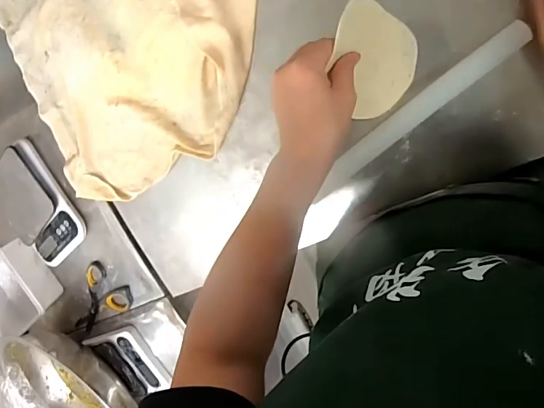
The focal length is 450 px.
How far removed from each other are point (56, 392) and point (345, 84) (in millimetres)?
894

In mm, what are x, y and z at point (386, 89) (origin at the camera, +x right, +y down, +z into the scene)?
(120, -125, 460)

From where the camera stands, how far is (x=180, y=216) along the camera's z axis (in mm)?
632

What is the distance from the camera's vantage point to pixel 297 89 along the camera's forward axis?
361 mm

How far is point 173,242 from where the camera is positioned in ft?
2.140

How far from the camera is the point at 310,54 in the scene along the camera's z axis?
37.0 centimetres

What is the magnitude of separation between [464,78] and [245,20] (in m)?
0.255

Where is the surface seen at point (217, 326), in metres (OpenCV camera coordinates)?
(-0.045, 0.097, 0.351)

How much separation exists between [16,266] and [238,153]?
0.451 m

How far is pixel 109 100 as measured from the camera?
56.5 cm

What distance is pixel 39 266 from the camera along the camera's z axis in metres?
0.721

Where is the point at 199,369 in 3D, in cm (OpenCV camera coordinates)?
(-6.2, 13.5, 34.9)

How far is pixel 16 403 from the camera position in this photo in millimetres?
796

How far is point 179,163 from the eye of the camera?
1.956ft

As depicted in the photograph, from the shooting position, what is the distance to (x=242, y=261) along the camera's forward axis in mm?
358
